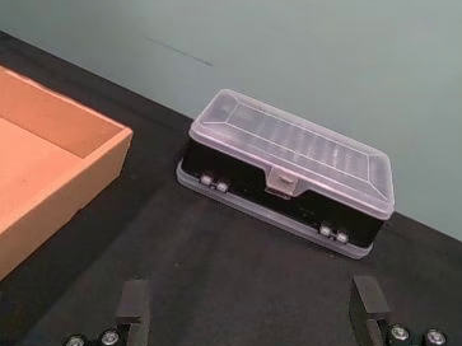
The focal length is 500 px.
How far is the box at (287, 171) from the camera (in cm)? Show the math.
Physical size ≈ 15.1 cm
Endpoints: (189, 130), (390, 214)
Size in the image = √((390 - 189)² + (214 - 130)²) = 218 px
Distance from the camera = focal length · physical size / size in the image = 500 · 15.1 / 218 = 34.6 cm
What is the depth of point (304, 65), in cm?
69.6
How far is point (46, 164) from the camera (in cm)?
34.7
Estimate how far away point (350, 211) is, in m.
0.351
